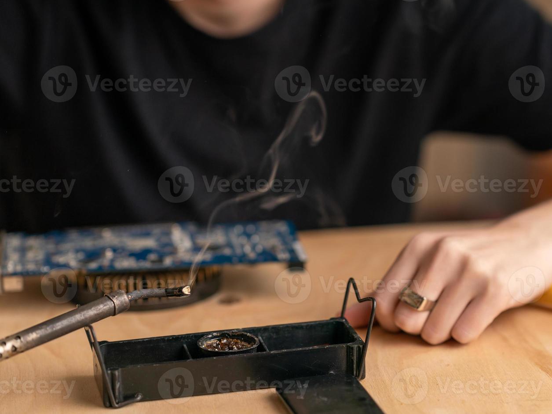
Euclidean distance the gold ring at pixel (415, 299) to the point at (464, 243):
44 millimeters
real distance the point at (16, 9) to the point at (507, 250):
380 millimeters
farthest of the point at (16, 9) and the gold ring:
the point at (16, 9)
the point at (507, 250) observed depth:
513 millimeters
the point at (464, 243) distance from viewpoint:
506 millimeters
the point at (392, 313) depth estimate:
493 millimeters
